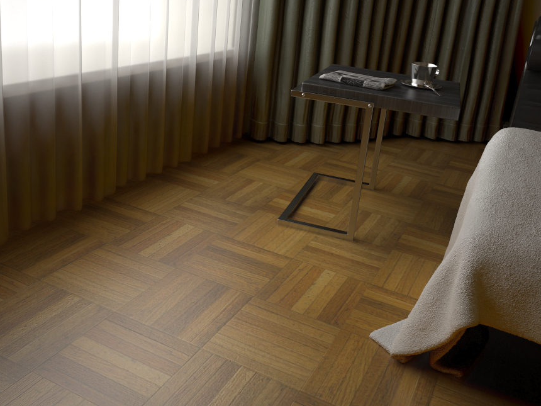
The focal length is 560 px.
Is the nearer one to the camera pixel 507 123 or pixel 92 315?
pixel 92 315

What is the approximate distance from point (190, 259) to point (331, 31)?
149 cm

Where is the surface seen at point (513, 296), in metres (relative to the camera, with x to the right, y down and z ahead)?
(0.51, 0.20, 1.18)

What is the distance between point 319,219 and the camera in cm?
209

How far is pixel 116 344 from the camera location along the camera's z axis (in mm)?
1351

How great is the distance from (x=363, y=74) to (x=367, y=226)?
576 mm

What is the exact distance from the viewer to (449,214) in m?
2.25

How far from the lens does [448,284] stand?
1.28 meters

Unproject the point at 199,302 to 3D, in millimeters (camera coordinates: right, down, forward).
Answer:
(-191, 264, 1535)

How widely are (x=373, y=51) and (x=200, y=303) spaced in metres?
1.84

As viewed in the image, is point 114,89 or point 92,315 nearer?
point 92,315

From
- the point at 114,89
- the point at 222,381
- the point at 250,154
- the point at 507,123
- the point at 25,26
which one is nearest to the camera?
the point at 222,381

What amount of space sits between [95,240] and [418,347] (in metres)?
1.03

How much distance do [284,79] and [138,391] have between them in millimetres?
1886

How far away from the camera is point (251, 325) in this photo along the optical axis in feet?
4.81

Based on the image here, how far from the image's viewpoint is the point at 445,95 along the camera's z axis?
185 cm

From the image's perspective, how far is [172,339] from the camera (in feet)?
4.54

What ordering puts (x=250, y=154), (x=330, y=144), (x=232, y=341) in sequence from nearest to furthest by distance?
1. (x=232, y=341)
2. (x=250, y=154)
3. (x=330, y=144)

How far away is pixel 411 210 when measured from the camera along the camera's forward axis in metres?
2.25

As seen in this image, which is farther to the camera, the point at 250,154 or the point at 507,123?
the point at 250,154

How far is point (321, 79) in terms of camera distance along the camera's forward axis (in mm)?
1908

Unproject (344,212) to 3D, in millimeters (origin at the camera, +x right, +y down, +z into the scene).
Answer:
(287, 36, 2169)

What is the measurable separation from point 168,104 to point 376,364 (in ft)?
4.41
